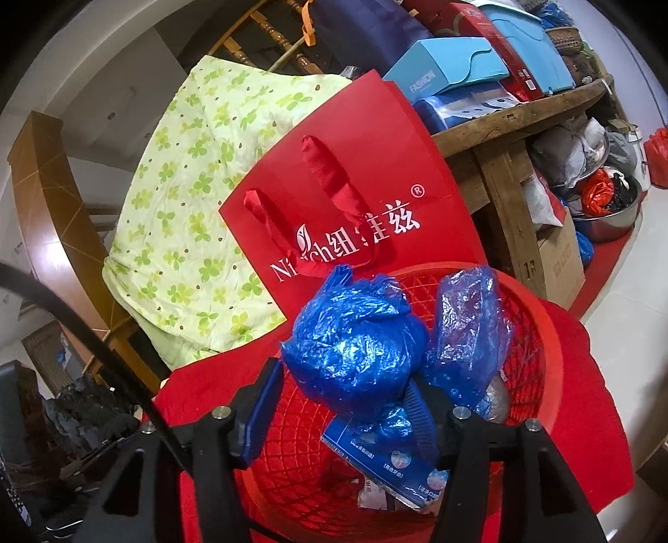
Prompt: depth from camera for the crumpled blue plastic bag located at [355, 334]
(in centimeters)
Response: 10.0

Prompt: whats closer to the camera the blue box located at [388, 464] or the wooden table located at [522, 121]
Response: blue box

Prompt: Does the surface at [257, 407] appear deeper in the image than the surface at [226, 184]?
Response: No

